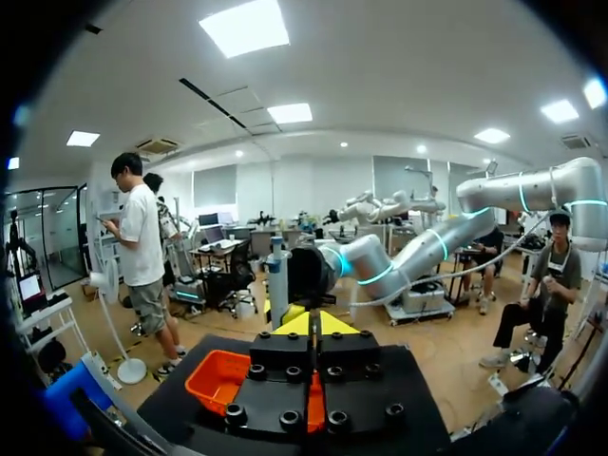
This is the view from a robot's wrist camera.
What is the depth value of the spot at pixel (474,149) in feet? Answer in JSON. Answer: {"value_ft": 10.1}
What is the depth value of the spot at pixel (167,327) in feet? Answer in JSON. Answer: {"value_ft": 3.6}
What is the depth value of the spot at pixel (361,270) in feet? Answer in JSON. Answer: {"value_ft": 1.6}
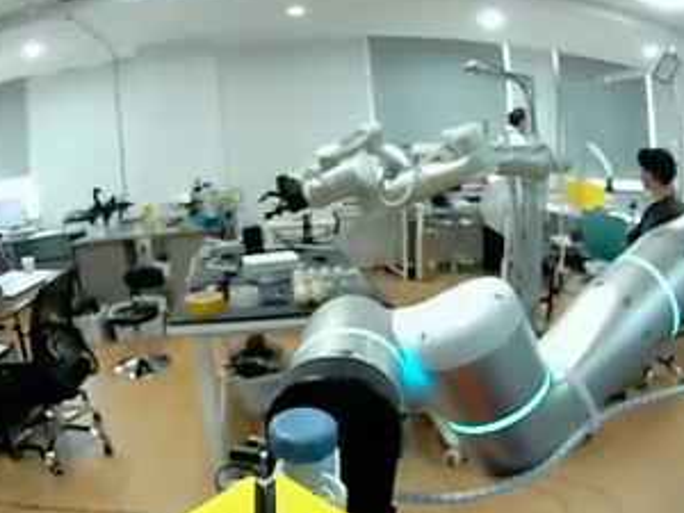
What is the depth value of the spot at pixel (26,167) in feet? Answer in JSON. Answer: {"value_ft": 14.4}
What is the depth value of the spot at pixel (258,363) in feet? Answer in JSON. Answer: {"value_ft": 7.4}
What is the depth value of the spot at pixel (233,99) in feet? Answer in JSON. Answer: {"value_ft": 15.1}
